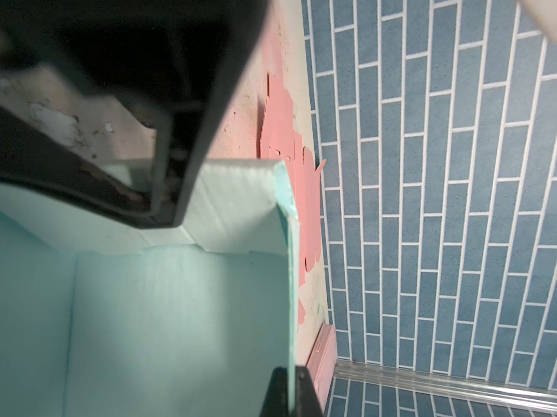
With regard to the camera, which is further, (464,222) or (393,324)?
(393,324)

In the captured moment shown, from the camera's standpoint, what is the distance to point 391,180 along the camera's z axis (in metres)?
0.571

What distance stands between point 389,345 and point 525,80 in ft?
1.974

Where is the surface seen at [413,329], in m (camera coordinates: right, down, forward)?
(0.341, 0.288, 0.656)

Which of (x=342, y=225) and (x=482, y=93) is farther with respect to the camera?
(x=342, y=225)

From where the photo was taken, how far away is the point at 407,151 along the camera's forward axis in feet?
1.788

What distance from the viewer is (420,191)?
55.7 centimetres

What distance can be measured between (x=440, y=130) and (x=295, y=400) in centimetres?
56.9

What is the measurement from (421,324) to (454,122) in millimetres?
441

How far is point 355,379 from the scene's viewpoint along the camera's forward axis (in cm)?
71.8

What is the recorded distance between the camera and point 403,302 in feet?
2.108

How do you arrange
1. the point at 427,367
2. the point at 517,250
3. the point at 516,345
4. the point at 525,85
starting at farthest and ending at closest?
the point at 427,367, the point at 516,345, the point at 517,250, the point at 525,85

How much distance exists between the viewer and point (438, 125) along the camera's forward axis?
51.5 cm

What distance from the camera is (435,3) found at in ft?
1.542

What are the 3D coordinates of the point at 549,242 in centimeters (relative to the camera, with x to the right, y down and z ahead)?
(52.9, 6.3, 50.7)

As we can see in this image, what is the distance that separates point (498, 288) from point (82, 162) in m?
0.741

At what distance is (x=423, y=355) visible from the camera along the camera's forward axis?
66.8 centimetres

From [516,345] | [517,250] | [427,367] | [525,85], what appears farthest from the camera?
[427,367]

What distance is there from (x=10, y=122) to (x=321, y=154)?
576 mm

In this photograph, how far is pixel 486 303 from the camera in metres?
0.579

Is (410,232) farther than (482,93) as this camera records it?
Yes

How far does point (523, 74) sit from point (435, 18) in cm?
16.9

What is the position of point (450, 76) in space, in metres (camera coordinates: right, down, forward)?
(0.306, -0.217, 0.489)
